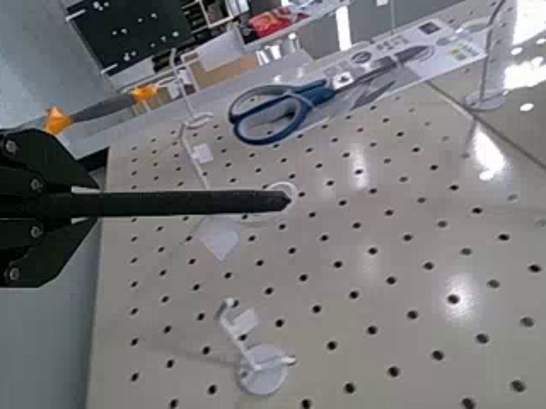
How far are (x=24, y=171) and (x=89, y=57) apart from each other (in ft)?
16.00

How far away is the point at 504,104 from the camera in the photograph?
37.0 cm

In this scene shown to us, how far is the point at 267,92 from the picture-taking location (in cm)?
32.9

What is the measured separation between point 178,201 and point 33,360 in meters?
0.32

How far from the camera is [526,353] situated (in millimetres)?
222

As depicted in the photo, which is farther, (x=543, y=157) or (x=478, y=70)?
(x=478, y=70)

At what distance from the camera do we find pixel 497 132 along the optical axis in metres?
0.35

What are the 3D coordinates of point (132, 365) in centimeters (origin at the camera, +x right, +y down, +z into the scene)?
(-10.8, 12.4, 27.4)

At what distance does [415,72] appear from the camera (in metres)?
0.30

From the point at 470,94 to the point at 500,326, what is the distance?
253 mm

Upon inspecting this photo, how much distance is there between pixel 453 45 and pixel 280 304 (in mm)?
249

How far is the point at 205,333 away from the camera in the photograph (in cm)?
27.8

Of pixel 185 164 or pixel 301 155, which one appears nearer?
pixel 301 155

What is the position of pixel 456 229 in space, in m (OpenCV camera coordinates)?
(0.139, 0.019, 0.289)

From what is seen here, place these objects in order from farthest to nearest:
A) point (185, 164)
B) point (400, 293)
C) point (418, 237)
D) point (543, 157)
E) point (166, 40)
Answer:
point (166, 40) > point (185, 164) > point (543, 157) > point (418, 237) > point (400, 293)

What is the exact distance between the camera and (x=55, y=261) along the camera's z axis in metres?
0.12

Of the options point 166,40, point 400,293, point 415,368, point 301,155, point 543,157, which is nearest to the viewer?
point 415,368

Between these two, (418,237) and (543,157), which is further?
(543,157)

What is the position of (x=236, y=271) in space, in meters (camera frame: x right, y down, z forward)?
(-0.032, 0.057, 0.311)

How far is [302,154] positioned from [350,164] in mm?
54

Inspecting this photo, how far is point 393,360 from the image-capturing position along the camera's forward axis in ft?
0.77

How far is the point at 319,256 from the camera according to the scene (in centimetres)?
30.1

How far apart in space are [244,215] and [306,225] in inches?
2.50
